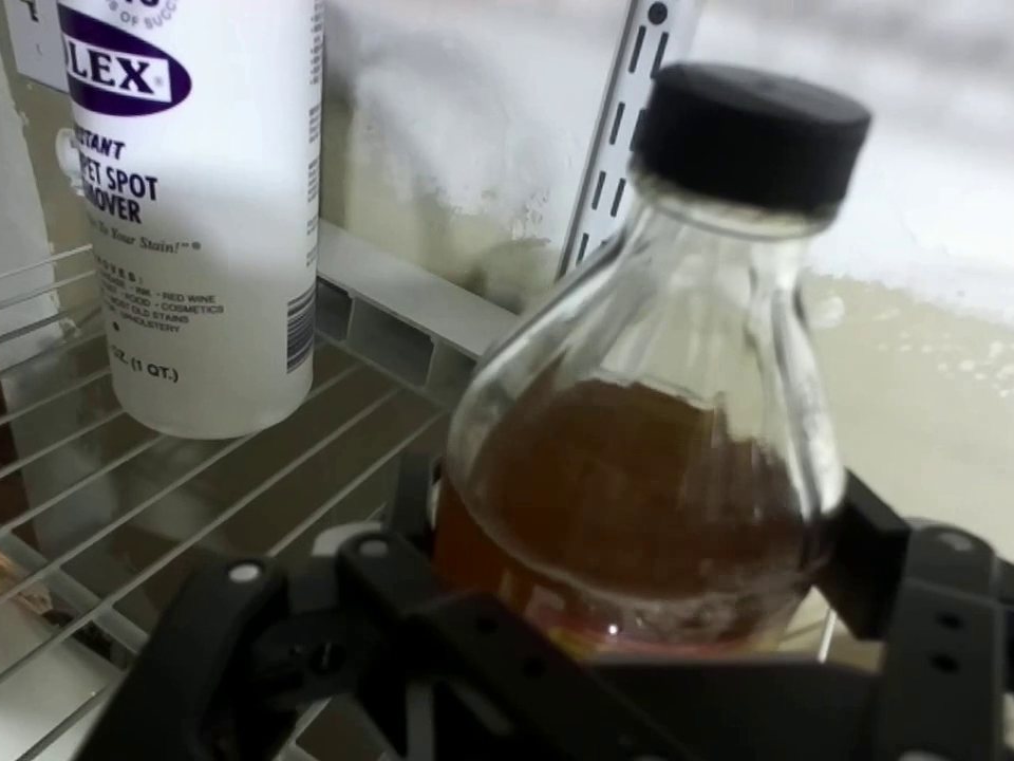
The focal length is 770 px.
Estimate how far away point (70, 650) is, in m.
0.23
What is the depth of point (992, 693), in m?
0.08
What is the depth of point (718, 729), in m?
0.09
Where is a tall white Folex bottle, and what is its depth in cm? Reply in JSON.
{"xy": [212, 234], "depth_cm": 25.4}
